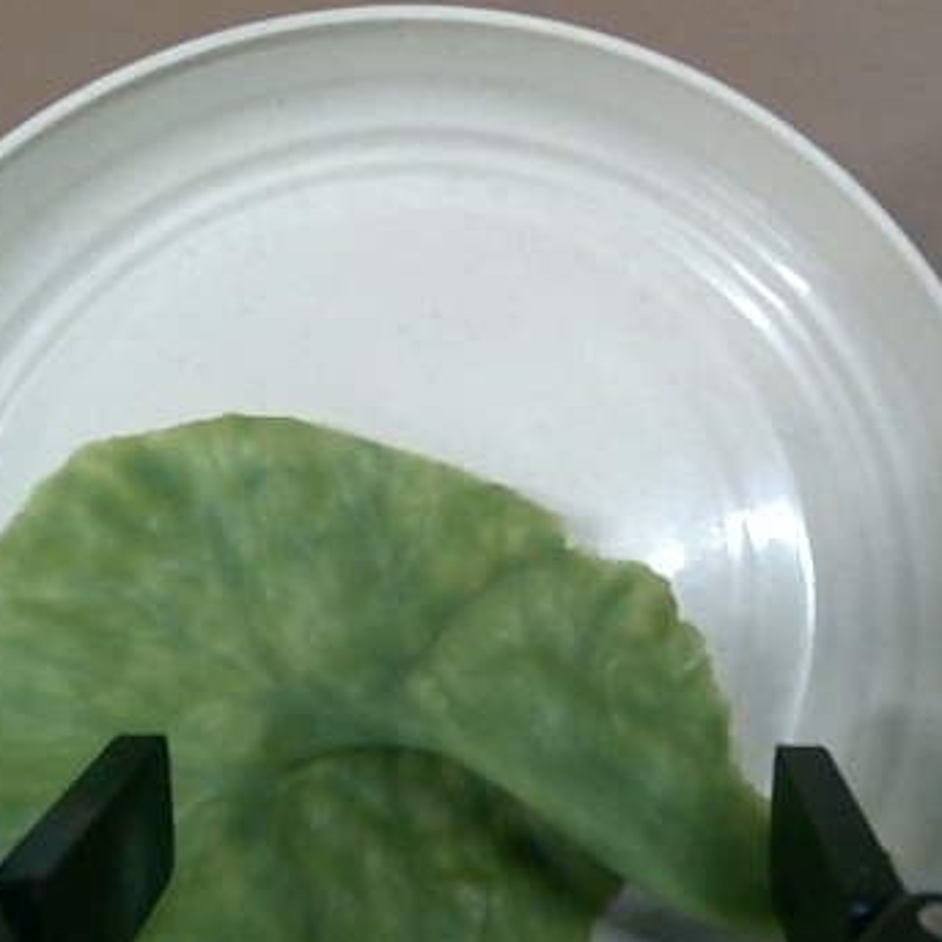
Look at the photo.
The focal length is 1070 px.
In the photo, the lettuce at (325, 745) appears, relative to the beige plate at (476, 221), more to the left.
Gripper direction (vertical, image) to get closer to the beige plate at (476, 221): up.
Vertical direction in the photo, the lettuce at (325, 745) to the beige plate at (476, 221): up.
